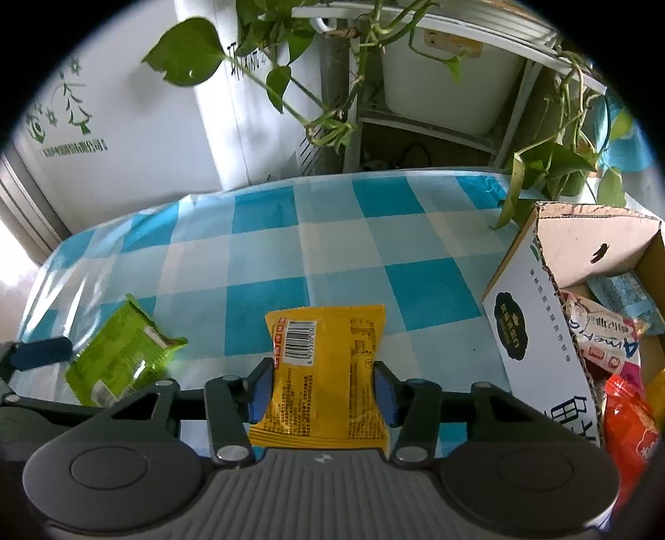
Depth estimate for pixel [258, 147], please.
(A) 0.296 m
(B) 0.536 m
(A)
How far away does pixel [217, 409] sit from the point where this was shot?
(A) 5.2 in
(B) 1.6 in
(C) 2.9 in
(C)
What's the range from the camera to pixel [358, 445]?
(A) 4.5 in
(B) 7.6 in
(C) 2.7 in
(A)
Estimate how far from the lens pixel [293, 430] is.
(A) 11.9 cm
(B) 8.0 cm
(A)
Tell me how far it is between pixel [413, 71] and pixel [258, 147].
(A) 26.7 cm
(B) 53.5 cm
(A)
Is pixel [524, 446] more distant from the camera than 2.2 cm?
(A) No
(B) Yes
(B)
